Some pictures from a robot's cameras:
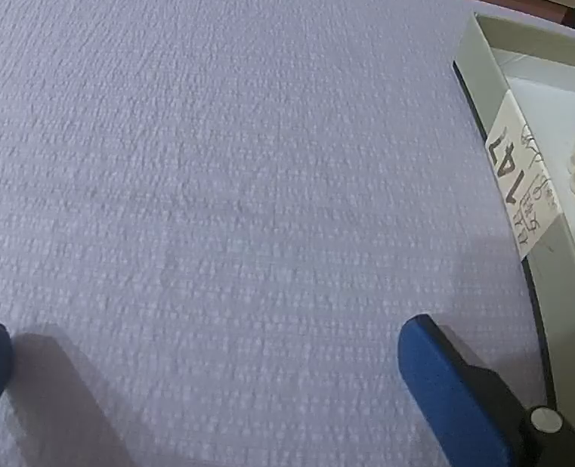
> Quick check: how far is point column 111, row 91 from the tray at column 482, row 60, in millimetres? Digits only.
144
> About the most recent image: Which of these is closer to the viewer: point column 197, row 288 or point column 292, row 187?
point column 197, row 288
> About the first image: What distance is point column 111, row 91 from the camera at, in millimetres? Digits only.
159
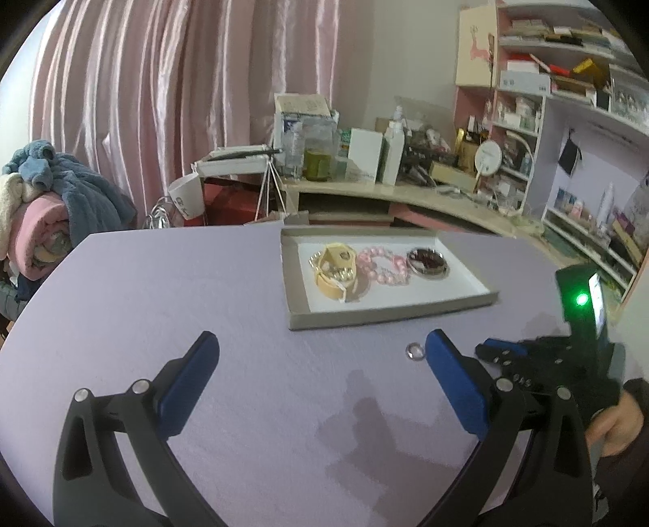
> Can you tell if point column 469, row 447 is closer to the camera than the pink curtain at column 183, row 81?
yes
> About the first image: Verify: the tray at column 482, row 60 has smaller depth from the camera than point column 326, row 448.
no
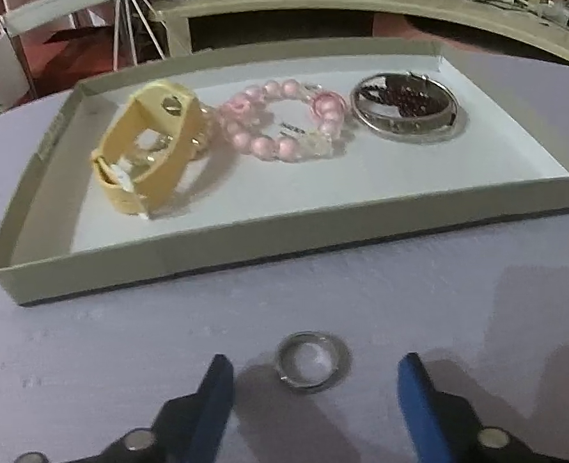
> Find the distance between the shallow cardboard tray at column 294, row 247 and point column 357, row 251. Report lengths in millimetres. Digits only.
28
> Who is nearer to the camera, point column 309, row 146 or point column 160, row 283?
point column 160, row 283
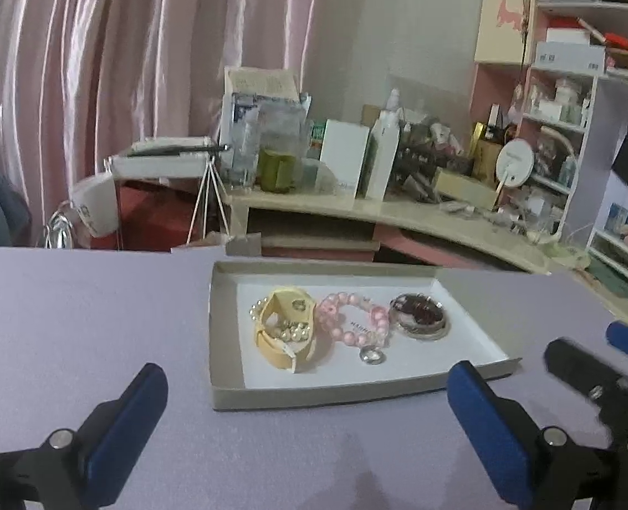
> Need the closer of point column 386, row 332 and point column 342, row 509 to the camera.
point column 342, row 509
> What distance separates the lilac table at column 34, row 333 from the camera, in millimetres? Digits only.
242
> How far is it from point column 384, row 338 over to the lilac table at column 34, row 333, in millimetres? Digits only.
357
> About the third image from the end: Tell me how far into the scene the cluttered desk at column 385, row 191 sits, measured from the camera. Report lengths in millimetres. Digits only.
805
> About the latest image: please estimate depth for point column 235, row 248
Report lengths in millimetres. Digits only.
700
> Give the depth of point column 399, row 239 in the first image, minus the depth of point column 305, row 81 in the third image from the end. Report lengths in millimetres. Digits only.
-725
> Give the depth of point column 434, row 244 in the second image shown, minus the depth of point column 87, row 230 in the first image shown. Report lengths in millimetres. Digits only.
324
